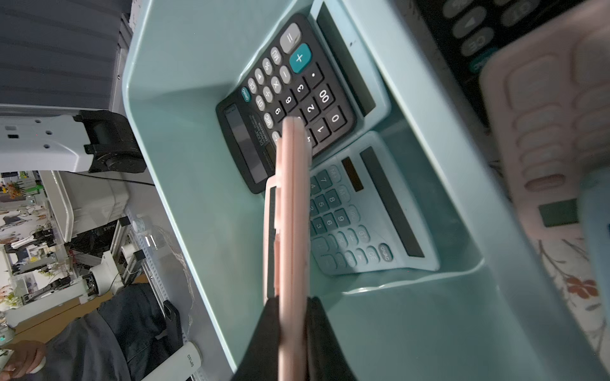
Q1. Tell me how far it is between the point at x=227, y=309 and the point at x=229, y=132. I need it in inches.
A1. around 7.1 inches

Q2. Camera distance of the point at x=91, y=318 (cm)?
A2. around 89.1 centimetres

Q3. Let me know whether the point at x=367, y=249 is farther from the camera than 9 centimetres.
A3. yes

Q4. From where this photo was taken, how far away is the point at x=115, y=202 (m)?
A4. around 0.636 metres

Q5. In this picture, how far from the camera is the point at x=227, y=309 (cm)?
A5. around 19.7 centimetres

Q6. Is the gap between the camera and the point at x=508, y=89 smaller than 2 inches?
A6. no

